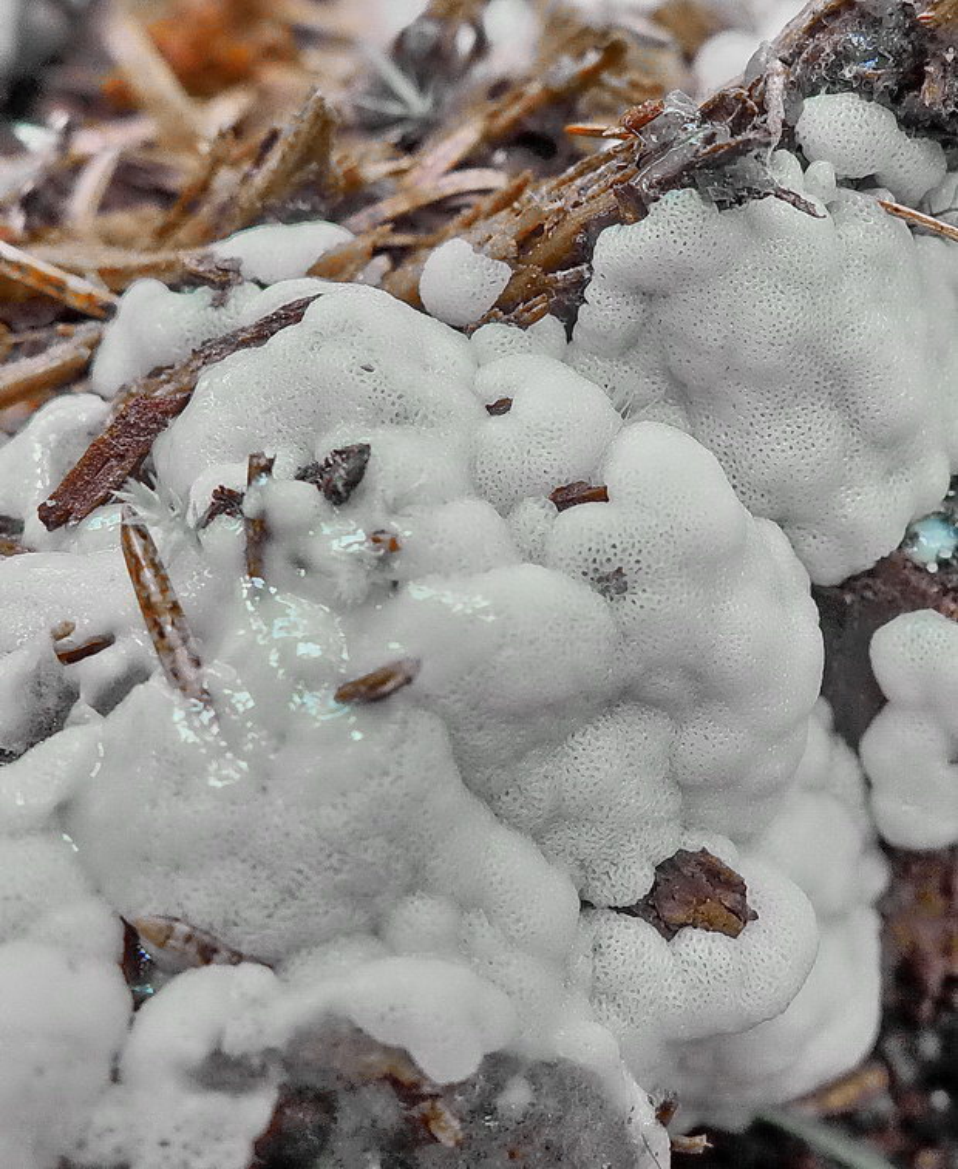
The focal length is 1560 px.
Query: What distance is the small wood splinter at (161, 609) from the camera at in millimetres?
Result: around 83 mm
Query: Tell me how far into the scene the bark fragment at (694, 896) sits, measured from the camera. In millimetres, please.
Result: around 92 mm
Query: Estimate the camera's range to the point at (731, 362). In millimetres, please.
Result: around 92 mm
Query: Depth reading at the point at (733, 108) in millimetres?
Result: around 89 mm
Query: What's the range from the camera to the dark bark piece at (150, 417) in millimetres?
Result: around 94 mm
Query: What is the true 3D distance from the white fungus at (280, 249) to the dark bark piece at (150, 417) in millimetres?
Result: around 18 mm
